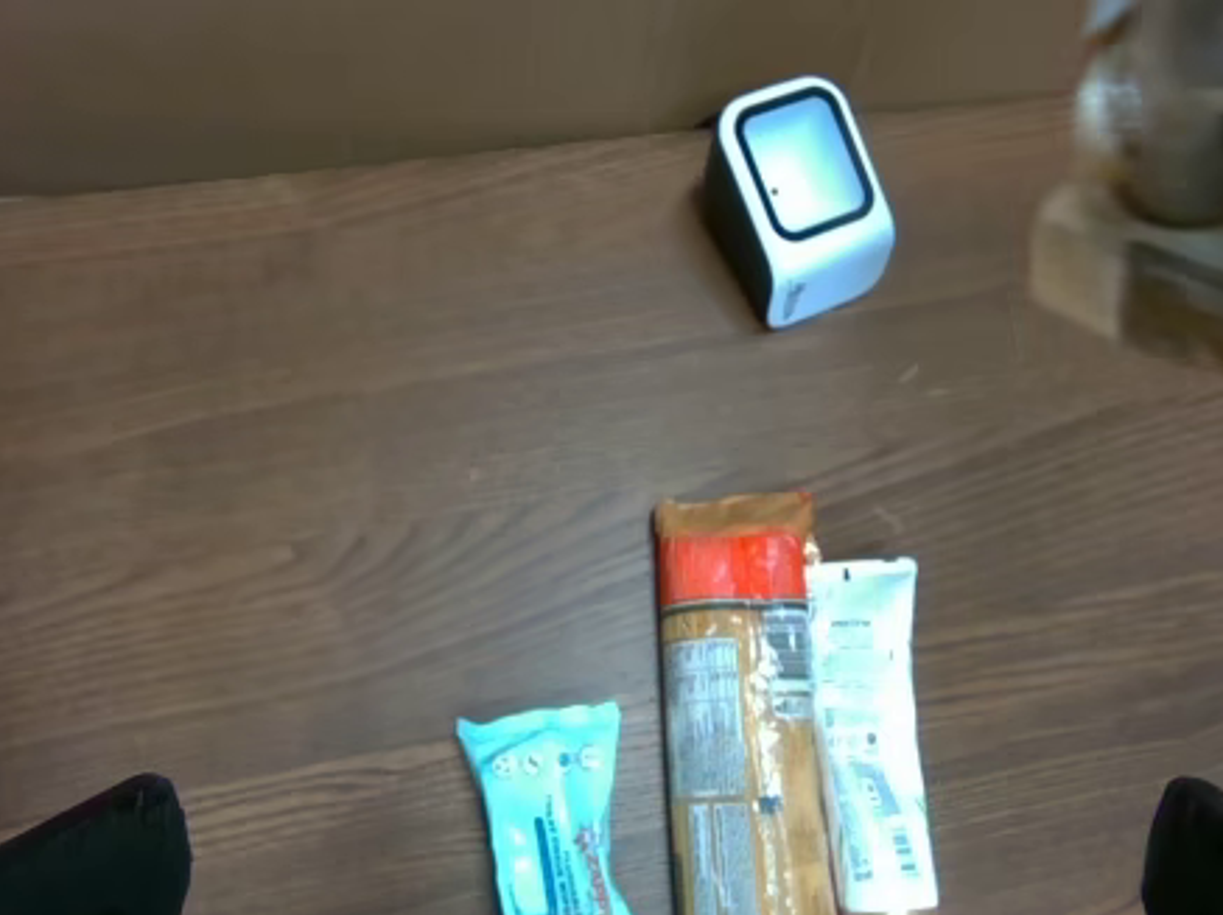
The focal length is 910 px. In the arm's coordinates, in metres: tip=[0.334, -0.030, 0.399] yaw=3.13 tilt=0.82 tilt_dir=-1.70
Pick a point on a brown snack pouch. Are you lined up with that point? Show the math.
Brown snack pouch: pixel (734, 544)
Where the gripper would land if lowered vertically: (548, 842)
Gap right in the image ~ 0.095 m
Gap up in the image ~ 0.157 m
Image right, in the arm's axes = (cos(yaw), sin(yaw)) = (cos(3.13), sin(3.13)) = (-1.000, 0.012)
Image up, in the arm's axes = (-sin(yaw), cos(yaw)) = (-0.012, -1.000)
Move = gap right * image right + gap up * image up = 0.095 * (-1.000, 0.012) + 0.157 * (-0.012, -1.000) = (-0.097, -0.156) m
Target = tip + move = (0.334, -0.030) + (-0.097, -0.156) = (0.237, -0.186) m
Length of the move = sqrt((-0.097)**2 + (-0.156)**2) = 0.184 m
Lined up (within 0.02 m)? 0.184 >= 0.02, so no
